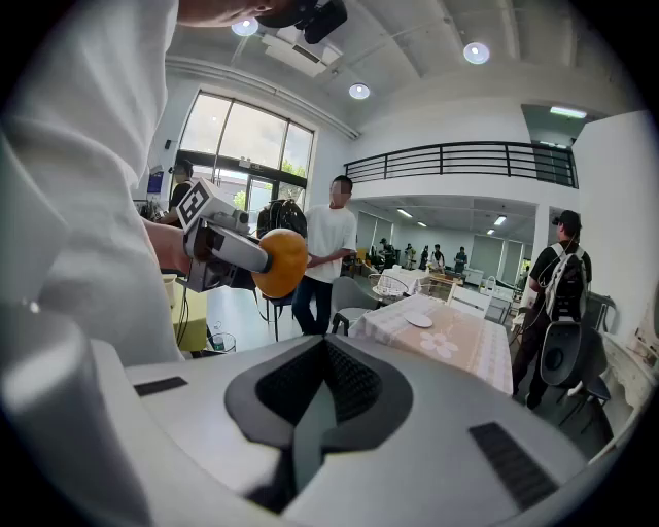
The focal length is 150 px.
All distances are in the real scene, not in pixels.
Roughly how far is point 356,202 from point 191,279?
5870 millimetres

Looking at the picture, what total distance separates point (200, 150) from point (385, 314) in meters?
4.516

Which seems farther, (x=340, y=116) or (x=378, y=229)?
(x=378, y=229)

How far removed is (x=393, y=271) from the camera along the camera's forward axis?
2452mm

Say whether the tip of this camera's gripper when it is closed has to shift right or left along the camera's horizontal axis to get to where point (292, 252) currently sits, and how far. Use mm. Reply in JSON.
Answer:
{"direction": "left", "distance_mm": 34}

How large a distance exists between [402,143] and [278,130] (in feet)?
11.229

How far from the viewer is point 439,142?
8.971ft

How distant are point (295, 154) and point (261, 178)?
1.291m

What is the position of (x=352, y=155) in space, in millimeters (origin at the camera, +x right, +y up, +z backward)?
(813, 3582, -4721)

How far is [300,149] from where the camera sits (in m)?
4.024

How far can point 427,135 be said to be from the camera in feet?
9.514

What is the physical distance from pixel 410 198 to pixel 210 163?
529.7 centimetres

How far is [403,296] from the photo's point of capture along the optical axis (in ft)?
6.031

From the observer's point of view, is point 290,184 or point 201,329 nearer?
point 201,329

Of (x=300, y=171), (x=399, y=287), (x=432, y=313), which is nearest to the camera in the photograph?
(x=432, y=313)

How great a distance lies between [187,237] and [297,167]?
485.3 centimetres

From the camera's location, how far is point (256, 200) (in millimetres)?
3679

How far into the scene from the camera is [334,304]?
109.9 cm

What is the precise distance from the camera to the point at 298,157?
4064 millimetres

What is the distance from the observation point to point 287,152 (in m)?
3.828

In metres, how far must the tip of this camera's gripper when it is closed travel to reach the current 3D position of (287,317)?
2.139

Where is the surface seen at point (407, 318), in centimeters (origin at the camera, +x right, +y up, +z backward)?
(41.6, -31.1, -74.7)

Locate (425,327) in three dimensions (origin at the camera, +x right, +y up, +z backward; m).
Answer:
(0.481, -0.337, -0.664)

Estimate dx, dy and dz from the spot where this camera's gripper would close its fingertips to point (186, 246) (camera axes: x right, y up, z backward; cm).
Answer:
(-17.2, 7.0, -4.9)

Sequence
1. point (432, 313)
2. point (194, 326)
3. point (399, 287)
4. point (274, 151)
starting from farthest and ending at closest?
point (274, 151) > point (399, 287) > point (432, 313) > point (194, 326)

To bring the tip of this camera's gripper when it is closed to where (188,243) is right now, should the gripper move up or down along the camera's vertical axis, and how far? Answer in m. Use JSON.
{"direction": "up", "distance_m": 0.074}

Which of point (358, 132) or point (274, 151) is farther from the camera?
point (358, 132)
